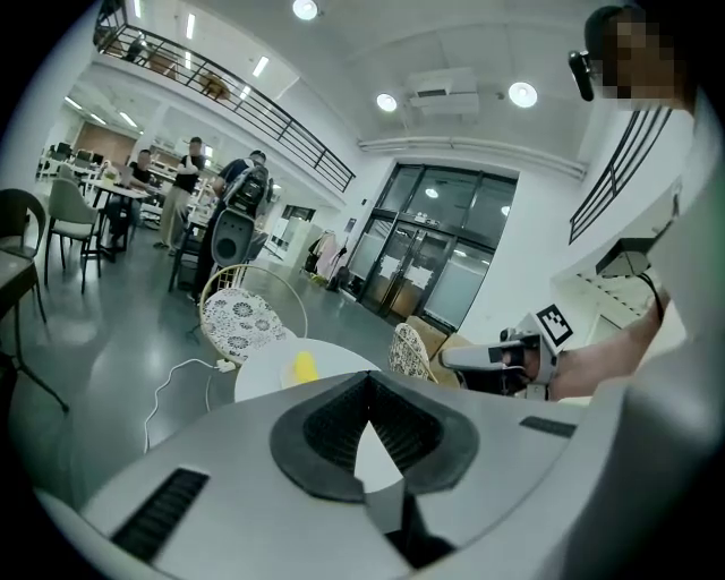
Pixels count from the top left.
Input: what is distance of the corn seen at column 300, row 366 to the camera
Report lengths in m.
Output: 0.40m from the camera.
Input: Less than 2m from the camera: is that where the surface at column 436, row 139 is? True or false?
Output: False
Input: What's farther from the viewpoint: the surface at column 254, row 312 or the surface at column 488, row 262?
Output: The surface at column 488, row 262 is further.
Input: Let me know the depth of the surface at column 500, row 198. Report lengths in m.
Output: Approximately 3.27m.
